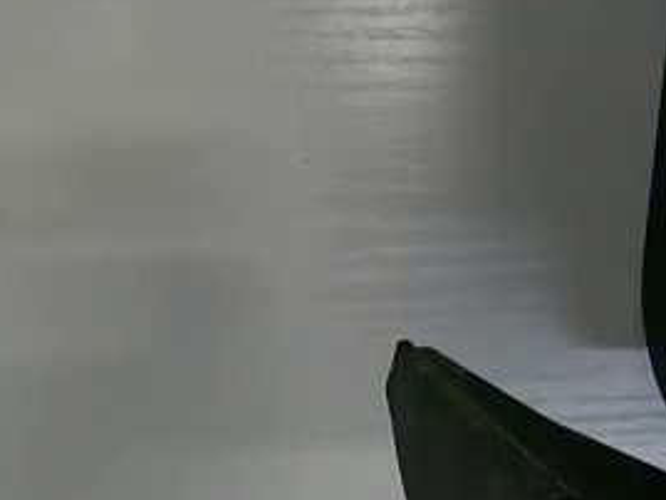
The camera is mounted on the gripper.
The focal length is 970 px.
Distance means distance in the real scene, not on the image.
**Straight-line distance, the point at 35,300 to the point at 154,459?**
4.6 cm

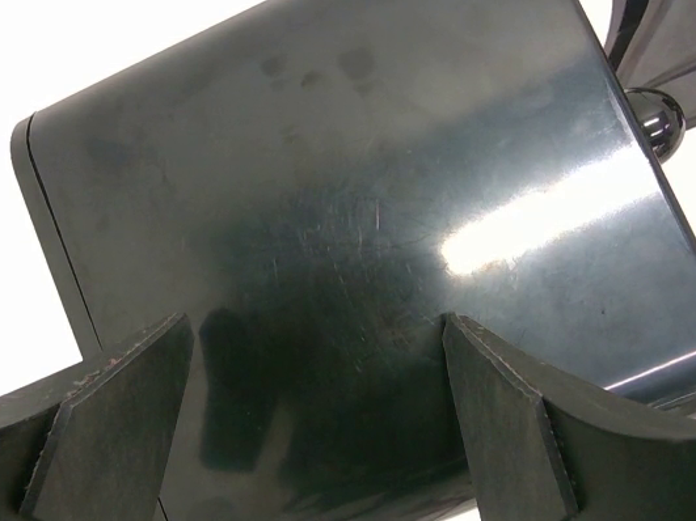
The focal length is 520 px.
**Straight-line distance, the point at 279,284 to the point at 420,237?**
4.5 cm

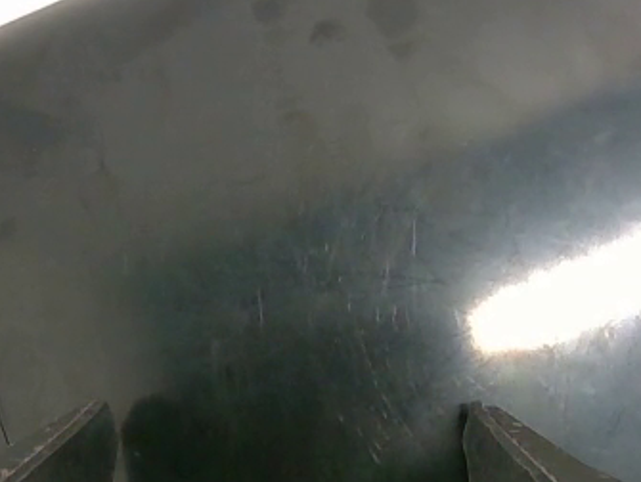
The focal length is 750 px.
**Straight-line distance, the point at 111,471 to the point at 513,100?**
11.2 cm

